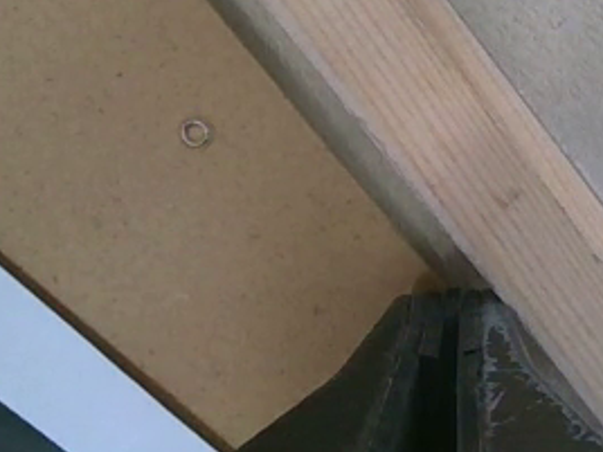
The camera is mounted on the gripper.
Depth of the point at x=502, y=133 from the viewer? Give it in centimetres. Roughly is fine.
=> approx. 13 cm
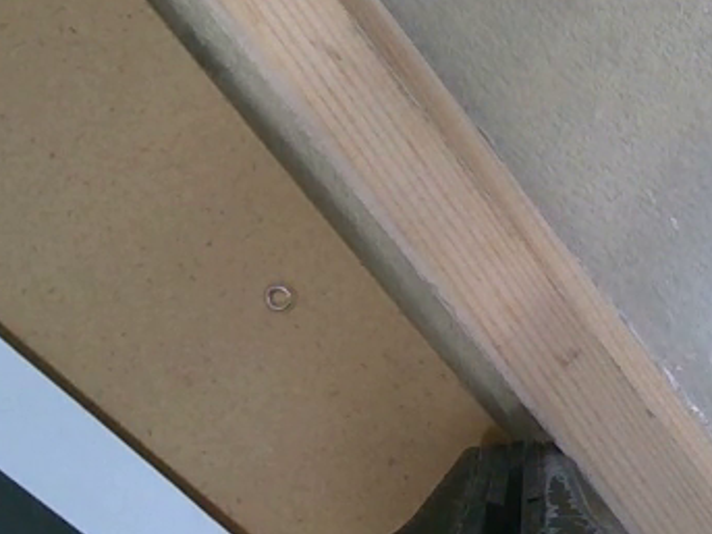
Depth of the point at x=669, y=493 from the viewer? Give it in centimetres. Roughly is fine.
=> approx. 13 cm
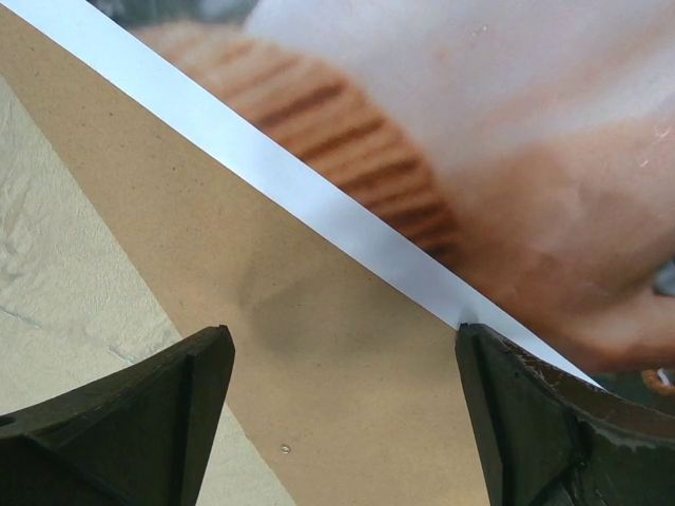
Depth of the point at x=112, y=328 from the viewer? Give it in centimetres. Roughly is fine.
=> approx. 19 cm
